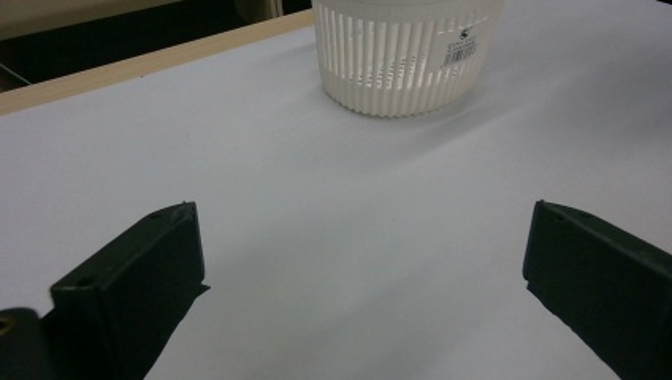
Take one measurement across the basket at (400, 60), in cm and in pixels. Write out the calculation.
True span ≈ 13.3 cm
Edges: (317, 58), (482, 58)
Apparent span = 482 - 317 = 165 px
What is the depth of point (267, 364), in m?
0.166
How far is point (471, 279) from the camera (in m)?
0.194
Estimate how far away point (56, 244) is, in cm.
21.5
